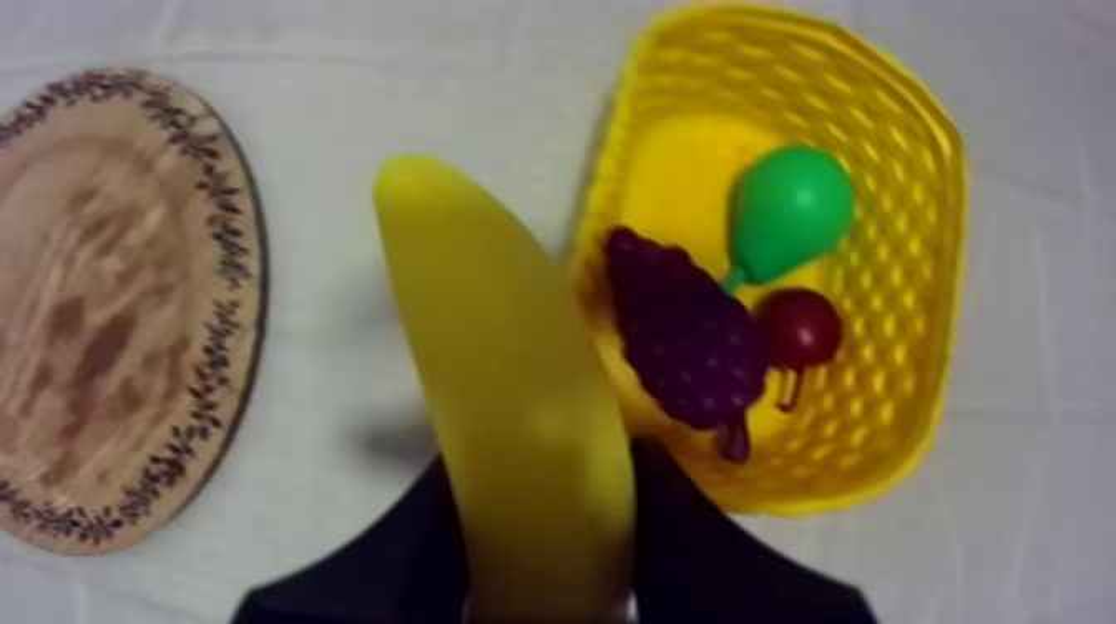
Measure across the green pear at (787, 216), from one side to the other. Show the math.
True size ~ 5.9 cm
Opposite edges: (759, 159), (810, 262)
Size in pixels = sqrt((810 - 759)**2 + (262 - 159)**2) = 115 px
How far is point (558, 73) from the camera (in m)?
0.351
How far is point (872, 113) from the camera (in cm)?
29.6
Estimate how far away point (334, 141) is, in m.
0.334
